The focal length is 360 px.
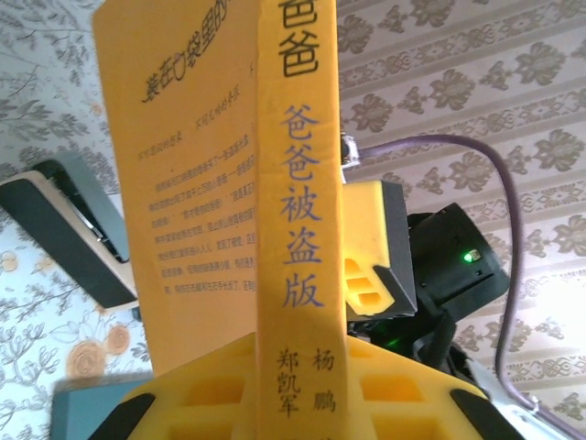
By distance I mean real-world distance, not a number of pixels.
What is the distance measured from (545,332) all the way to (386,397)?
64.1 cm

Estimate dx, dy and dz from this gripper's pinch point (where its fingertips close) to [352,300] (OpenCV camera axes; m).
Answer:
(0.021, -0.001, 0.055)

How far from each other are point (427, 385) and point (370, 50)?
633 millimetres

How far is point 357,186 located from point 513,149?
542 millimetres

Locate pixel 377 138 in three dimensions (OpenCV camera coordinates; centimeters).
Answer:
(13.9, -13.9, 60.7)

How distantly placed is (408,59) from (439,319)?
482mm

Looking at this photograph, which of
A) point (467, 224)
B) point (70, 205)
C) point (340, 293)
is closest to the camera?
point (340, 293)

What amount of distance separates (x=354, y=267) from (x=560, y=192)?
570mm

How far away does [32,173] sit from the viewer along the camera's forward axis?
253 millimetres

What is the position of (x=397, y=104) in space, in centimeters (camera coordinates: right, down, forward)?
(17.0, -19.4, 59.6)

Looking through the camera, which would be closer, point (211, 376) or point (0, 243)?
point (211, 376)

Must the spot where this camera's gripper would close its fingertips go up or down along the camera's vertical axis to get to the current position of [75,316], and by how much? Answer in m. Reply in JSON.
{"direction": "down", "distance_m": 0.047}

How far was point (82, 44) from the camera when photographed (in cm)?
38.3

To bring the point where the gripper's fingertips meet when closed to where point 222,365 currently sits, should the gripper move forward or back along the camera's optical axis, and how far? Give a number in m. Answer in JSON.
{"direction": "back", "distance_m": 0.021}

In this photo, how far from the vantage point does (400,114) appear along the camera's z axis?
595mm

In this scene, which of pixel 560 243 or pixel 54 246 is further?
pixel 560 243

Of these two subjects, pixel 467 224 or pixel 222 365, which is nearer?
pixel 222 365

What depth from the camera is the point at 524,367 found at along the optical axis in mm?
580

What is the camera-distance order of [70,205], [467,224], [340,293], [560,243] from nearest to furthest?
[340,293] → [467,224] → [70,205] → [560,243]

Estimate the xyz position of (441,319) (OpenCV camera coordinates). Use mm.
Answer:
(105, 71, 255)

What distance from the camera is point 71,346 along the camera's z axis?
0.289m

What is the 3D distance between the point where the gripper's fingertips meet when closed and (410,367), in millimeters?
31

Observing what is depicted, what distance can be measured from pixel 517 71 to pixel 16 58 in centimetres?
64.1

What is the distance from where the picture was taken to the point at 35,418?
0.819 feet

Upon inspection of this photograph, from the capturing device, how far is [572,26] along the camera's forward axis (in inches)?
20.83

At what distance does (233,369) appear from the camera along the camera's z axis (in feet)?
0.233

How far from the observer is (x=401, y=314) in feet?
0.503
